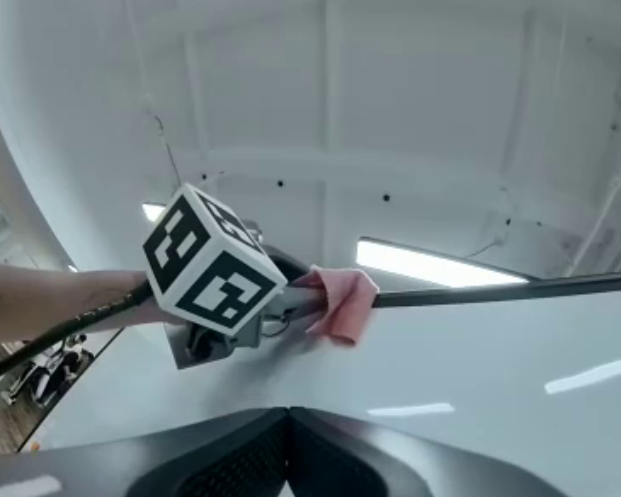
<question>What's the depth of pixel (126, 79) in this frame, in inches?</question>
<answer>98.7 in.</answer>
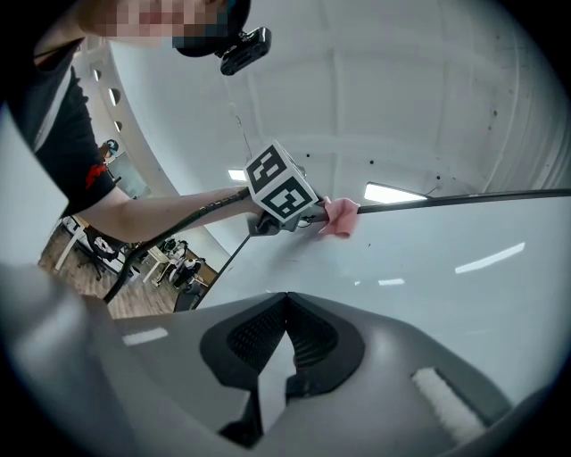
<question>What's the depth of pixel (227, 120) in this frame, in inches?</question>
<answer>89.4 in.</answer>
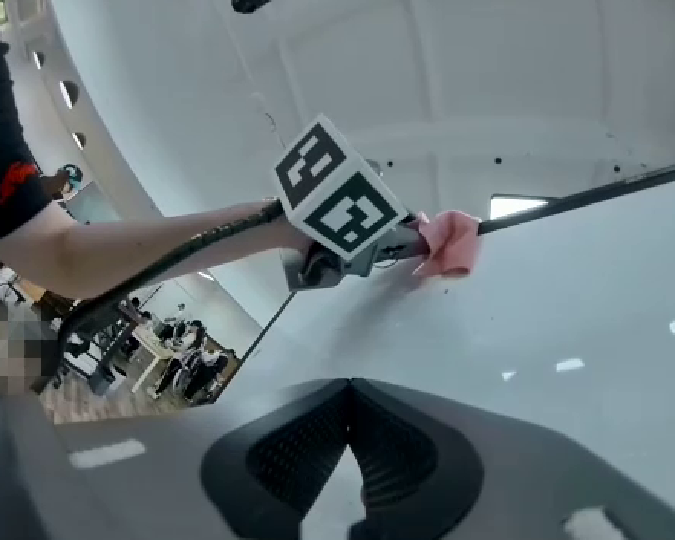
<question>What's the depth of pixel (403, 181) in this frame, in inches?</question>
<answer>90.6 in.</answer>
